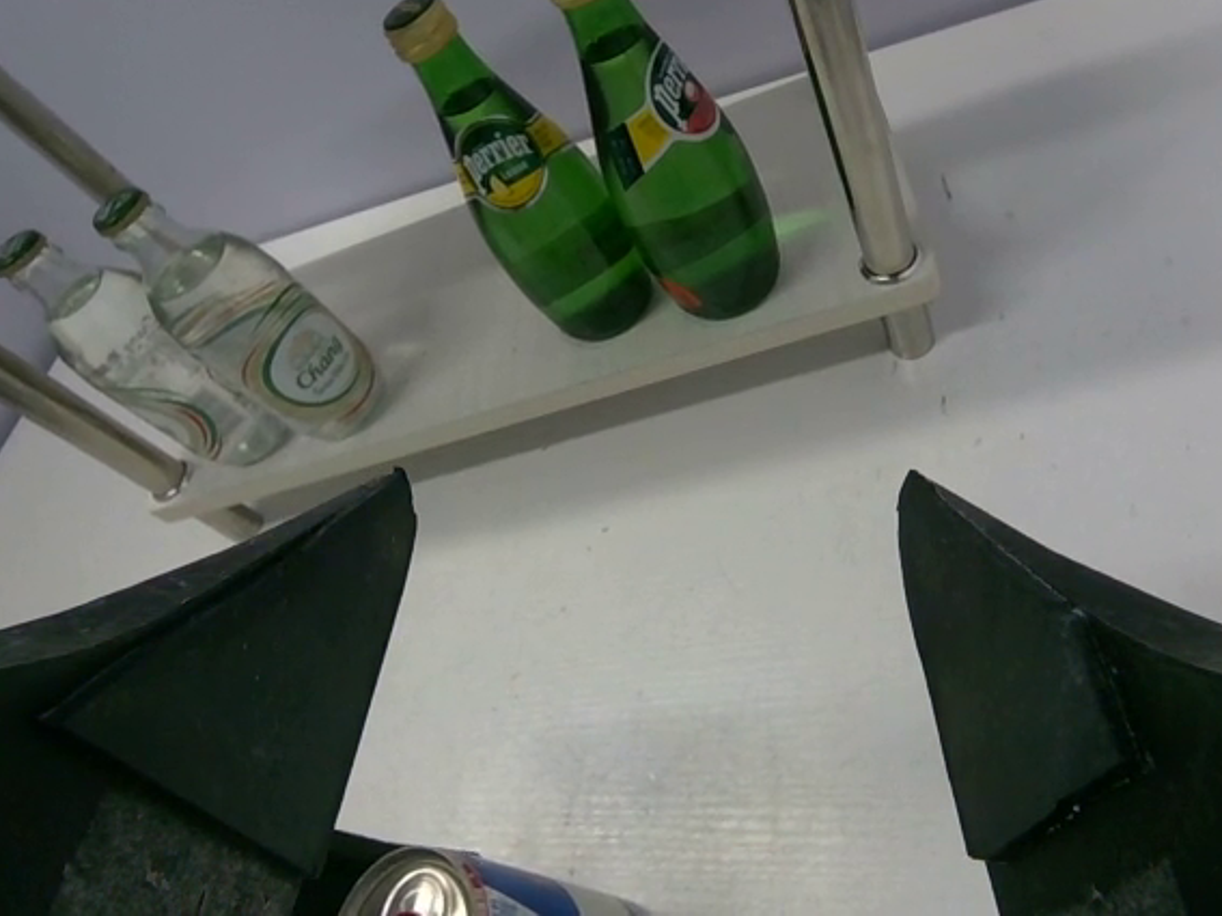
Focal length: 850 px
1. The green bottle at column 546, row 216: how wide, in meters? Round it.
0.05m
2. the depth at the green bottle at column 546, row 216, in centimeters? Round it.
39cm
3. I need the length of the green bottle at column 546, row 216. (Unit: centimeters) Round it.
18cm
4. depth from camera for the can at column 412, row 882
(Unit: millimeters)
257mm
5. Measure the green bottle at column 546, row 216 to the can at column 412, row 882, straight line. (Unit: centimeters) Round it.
27cm
